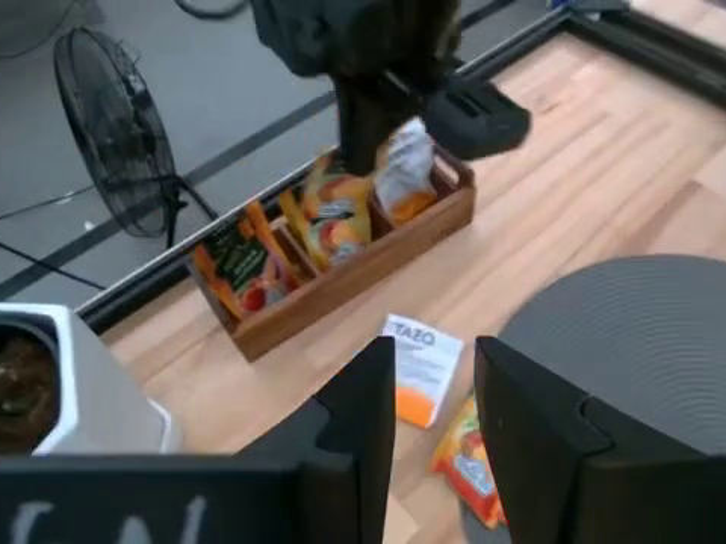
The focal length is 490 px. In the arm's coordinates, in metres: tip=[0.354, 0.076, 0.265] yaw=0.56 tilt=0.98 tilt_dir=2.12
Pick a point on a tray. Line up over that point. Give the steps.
Tray: pixel (357, 289)
Where the gripper would land: (405, 542)
Error right in the picture ≈ -0.038 m
Error up in the picture ≈ 0.193 m
Picture right, in the arm's axes = (cos(yaw), sin(yaw)) = (cos(0.56), sin(0.56)) = (0.847, 0.531)
Picture up, in the arm's axes = (-sin(yaw), cos(yaw)) = (-0.531, 0.847)
Move = error right × picture right + error up × picture up = -0.038 × (0.847, 0.531) + 0.193 × (-0.531, 0.847) = (-0.135, 0.143) m
Target = tip + move = (0.354, 0.076) + (-0.135, 0.143) = (0.219, 0.219) m
Length of the move = √((-0.135)² + 0.143²) = 0.197 m
Already lined up (within 0.02 m)? 0.197 ≥ 0.02, so no
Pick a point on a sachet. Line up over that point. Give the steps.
Sachet: pixel (407, 159)
Where the gripper would land: (405, 542)
Error right in the picture ≈ 0.004 m
Error up in the picture ≈ 0.284 m
Picture right, in the arm's axes = (cos(yaw), sin(yaw)) = (cos(0.56), sin(0.56)) = (0.847, 0.531)
Picture up, in the arm's axes = (-sin(yaw), cos(yaw)) = (-0.531, 0.847)
Move = error right × picture right + error up × picture up = 0.004 × (0.847, 0.531) + 0.284 × (-0.531, 0.847) = (-0.147, 0.243) m
Target = tip + move = (0.354, 0.076) + (-0.147, 0.243) = (0.207, 0.319) m
Length of the move = √((-0.147)² + 0.243²) = 0.284 m
Already lined up (within 0.02 m)? 0.284 ≥ 0.02, so no
